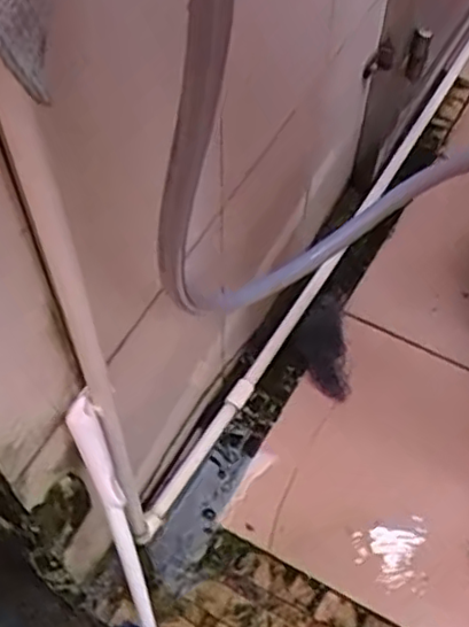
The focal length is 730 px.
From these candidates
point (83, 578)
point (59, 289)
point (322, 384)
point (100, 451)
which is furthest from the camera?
point (322, 384)

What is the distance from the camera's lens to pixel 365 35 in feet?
3.29

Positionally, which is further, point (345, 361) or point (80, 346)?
point (345, 361)

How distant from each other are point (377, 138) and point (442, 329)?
34.2 centimetres

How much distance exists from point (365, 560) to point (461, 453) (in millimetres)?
211

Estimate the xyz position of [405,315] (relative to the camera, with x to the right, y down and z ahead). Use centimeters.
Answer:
(26.8, 0.4, 115.8)

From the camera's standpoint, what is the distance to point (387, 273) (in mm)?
1189

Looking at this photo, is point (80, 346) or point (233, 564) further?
point (233, 564)

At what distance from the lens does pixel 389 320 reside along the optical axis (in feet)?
3.77

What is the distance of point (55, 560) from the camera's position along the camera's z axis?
77.7cm

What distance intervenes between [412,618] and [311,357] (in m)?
0.39

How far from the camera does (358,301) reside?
1150 mm

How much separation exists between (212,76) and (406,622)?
786mm

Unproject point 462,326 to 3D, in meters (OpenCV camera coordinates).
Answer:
(0.358, 0.022, 1.155)

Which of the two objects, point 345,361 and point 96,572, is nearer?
point 96,572

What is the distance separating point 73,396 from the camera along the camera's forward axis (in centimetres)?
63.3

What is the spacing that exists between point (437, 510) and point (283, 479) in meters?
0.21

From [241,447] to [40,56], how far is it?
0.80 m

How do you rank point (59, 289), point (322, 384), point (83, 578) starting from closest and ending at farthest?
1. point (59, 289)
2. point (83, 578)
3. point (322, 384)

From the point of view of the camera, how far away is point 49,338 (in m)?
0.57

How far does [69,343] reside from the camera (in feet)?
1.90

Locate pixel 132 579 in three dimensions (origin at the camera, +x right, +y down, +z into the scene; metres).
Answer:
(-0.110, 0.286, 0.763)

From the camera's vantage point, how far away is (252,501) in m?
0.98
